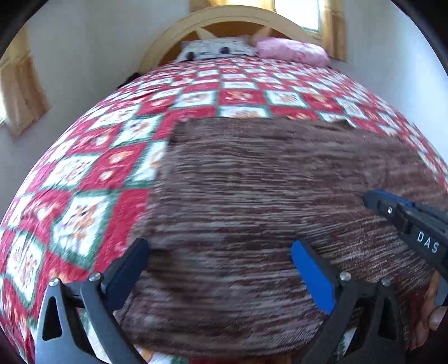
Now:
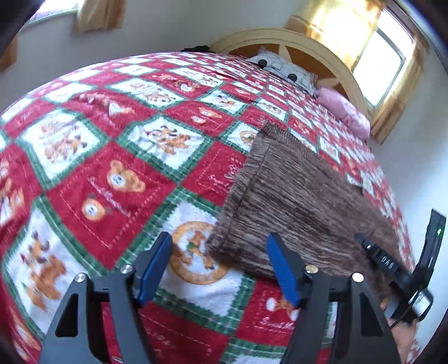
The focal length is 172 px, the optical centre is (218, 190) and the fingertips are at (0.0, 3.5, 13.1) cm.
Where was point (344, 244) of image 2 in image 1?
[349, 229]
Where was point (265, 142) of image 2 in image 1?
[173, 154]
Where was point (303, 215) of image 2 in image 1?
[243, 241]
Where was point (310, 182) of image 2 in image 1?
[252, 169]
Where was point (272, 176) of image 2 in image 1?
[176, 208]
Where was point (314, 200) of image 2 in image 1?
[264, 196]
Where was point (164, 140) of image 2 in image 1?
[77, 224]
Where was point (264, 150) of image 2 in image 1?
[169, 169]
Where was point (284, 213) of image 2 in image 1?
[206, 258]
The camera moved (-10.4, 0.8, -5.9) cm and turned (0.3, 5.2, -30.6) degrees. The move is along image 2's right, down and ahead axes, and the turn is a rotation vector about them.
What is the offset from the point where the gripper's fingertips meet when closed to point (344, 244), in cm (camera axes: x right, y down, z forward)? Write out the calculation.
In image 1: (349, 229)
Lens distortion: too large to triangulate
Depth: about 16.6 cm
Right of the camera: about 15.9 cm
Down from the camera: about 6.7 cm
From the fingertips = (right, down, depth) - fingertips = (15.9, 6.7, 16.6) - (0.0, 3.5, 13.1) = (15.9, 3.2, 3.5) cm
Between the fingers? no
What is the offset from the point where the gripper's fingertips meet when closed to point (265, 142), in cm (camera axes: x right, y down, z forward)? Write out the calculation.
In image 1: (173, 154)
Lens distortion: small
Corrected for the turn = (173, 154) rotated by (-0.3, -5.2, 30.6) degrees = (182, 132)
Disparity in x = 182 - 265 = -83 px
Pixels from centre = 182 - 218 = -36 px
Depth = (focal length * move right - pixels from centre * move ahead) / disparity = (172 * (-10.4) - (-36) * (-5.9)) / (-83) = (-1788.8 - 212.4) / (-83) = -2001.2 / (-83) = 24.1 cm
Right of the camera: about 6.9 cm
Down from the camera: about -7.2 cm
From the fingertips = (right, down, depth) - fingertips = (6.9, -7.2, 24.1) - (0.0, 3.5, 13.1) = (6.9, -10.7, 11.0) cm
Between the fingers? no
